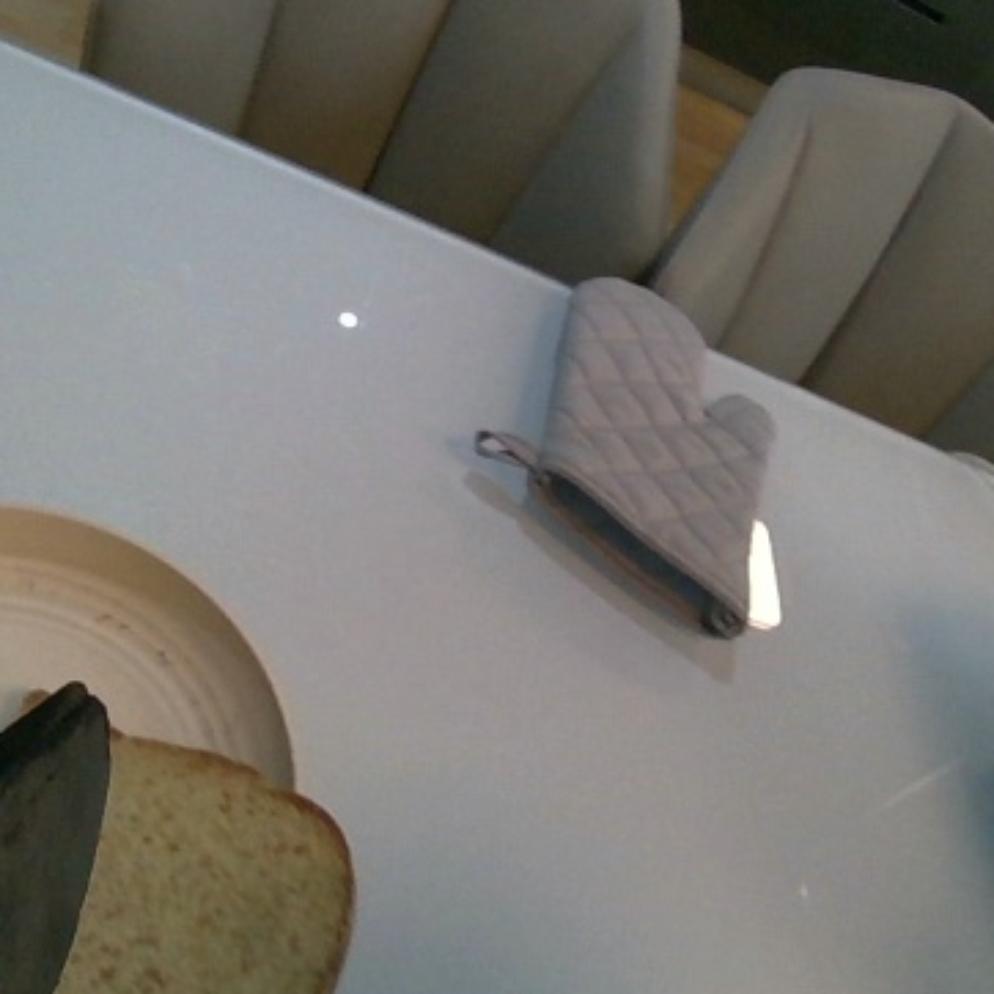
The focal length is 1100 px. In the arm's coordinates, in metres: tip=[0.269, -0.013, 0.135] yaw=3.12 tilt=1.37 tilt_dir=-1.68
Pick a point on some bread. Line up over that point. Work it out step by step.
Bread: pixel (215, 926)
Going straight down, the gripper lands: below the image
Error right in the image ~ 0.028 m
Error up in the image ~ 0.101 m
Image right, in the arm's axes = (cos(yaw), sin(yaw)) = (cos(3.12), sin(3.12)) = (-1.000, 0.022)
Image up, in the arm's axes = (-sin(yaw), cos(yaw)) = (-0.022, -1.000)
Move = error right * image right + error up * image up = 0.028 * (-1.000, 0.022) + 0.101 * (-0.022, -1.000) = (-0.030, -0.100) m
Target = tip + move = (0.269, -0.013) + (-0.030, -0.100) = (0.239, -0.113) m
Distance to move = sqrt((-0.030)**2 + (-0.100)**2) = 0.104 m
Already lined up (within 0.02 m)? 0.104 >= 0.02, so no
